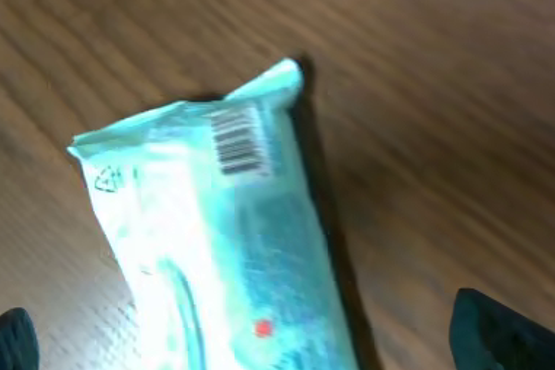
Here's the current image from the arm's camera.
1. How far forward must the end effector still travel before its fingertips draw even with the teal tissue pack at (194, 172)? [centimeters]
5.7 centimeters.
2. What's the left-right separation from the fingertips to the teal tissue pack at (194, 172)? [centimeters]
Left 1.1 centimeters.
